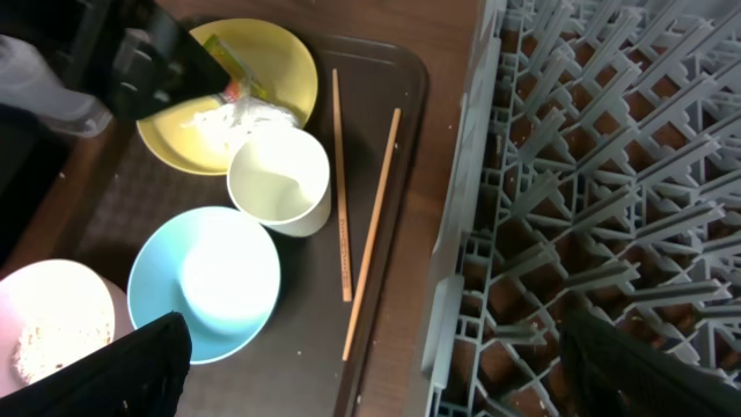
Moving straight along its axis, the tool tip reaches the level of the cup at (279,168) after 243 mm.
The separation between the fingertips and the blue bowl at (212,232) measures 268 mm.
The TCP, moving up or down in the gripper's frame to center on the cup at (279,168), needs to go 36 mm down.
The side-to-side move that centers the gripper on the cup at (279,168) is 78 mm to the left.
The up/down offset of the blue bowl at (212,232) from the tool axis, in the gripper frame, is 84 mm down.
